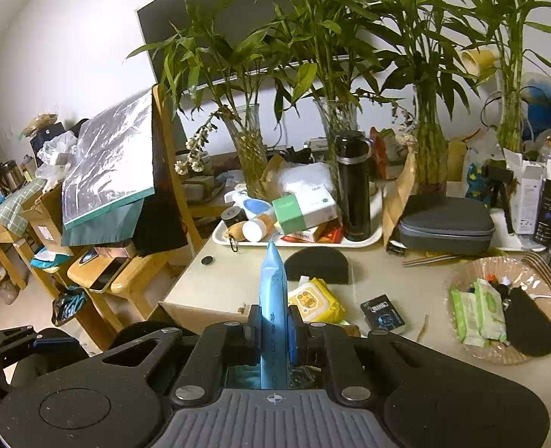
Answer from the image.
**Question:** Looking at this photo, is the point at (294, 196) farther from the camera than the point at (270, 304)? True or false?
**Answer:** True.

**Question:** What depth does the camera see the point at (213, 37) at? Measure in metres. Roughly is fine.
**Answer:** Approx. 0.56 metres.

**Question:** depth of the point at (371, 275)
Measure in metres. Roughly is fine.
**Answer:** Approx. 0.54 metres.

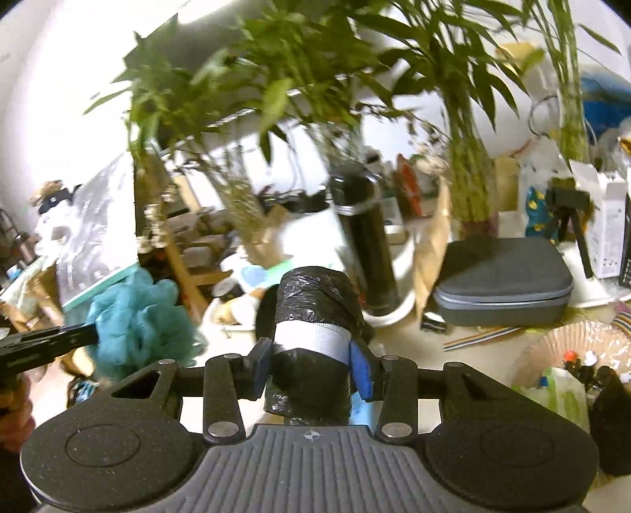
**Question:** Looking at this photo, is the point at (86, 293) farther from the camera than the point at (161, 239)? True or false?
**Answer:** True.

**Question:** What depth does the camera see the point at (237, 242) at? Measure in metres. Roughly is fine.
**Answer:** Approx. 0.97 metres.

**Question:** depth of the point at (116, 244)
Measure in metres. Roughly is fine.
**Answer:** Approx. 0.68 metres.

